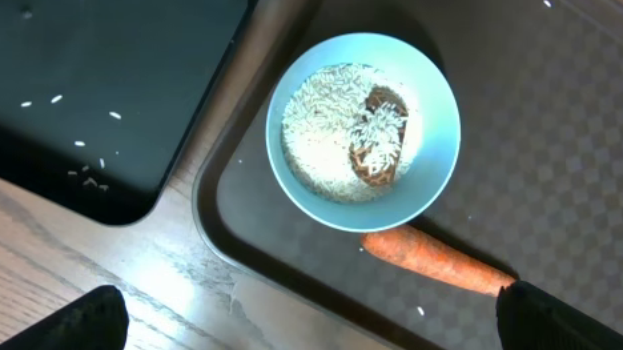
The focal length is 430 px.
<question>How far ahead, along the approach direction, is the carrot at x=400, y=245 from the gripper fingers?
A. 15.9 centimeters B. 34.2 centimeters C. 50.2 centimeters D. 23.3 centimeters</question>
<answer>A. 15.9 centimeters</answer>
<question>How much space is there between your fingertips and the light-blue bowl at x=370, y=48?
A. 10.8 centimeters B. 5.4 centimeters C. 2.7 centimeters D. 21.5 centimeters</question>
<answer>D. 21.5 centimeters</answer>
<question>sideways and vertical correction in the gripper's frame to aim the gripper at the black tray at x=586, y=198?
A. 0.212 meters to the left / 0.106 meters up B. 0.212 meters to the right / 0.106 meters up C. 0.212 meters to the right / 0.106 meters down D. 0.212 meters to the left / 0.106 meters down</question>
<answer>C. 0.212 meters to the right / 0.106 meters down</answer>
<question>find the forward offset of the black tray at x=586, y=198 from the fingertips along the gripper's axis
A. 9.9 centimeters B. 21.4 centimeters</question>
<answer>B. 21.4 centimeters</answer>
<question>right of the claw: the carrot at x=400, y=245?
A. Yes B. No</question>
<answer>A. Yes</answer>
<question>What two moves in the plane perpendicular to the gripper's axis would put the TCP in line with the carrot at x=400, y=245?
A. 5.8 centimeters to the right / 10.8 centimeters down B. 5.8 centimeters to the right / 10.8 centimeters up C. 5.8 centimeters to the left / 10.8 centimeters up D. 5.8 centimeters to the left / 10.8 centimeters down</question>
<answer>A. 5.8 centimeters to the right / 10.8 centimeters down</answer>
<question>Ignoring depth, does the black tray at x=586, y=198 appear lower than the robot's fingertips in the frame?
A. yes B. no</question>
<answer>B. no</answer>
